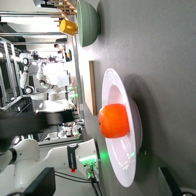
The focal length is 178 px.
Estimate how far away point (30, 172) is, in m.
0.785
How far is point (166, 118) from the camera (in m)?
0.217
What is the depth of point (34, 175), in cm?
79.3
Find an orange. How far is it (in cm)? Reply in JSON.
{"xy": [113, 120], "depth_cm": 31.5}
